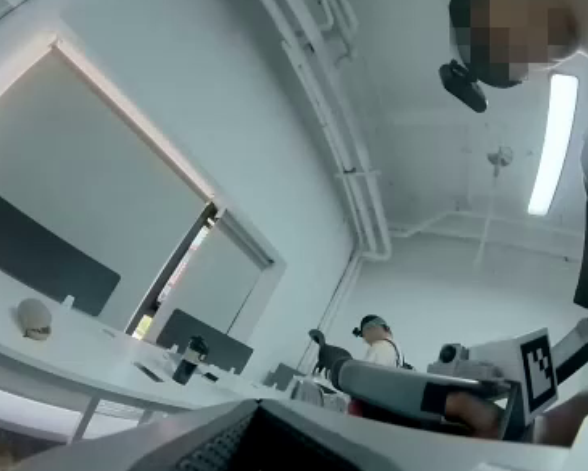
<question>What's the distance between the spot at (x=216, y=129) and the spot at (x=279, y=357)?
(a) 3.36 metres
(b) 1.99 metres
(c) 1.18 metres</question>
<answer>b</answer>
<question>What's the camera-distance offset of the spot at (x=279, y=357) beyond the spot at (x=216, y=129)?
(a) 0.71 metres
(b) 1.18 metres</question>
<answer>a</answer>
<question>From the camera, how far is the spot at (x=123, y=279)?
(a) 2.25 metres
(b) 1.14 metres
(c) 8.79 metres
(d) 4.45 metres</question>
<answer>b</answer>
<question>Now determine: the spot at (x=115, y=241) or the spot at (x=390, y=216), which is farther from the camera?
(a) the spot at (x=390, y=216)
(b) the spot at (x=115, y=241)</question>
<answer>a</answer>
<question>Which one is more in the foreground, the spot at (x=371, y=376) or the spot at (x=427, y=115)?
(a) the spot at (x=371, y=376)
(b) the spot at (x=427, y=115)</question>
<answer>a</answer>
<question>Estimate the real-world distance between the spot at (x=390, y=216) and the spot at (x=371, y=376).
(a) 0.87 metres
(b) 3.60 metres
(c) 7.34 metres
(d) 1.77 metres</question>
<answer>b</answer>
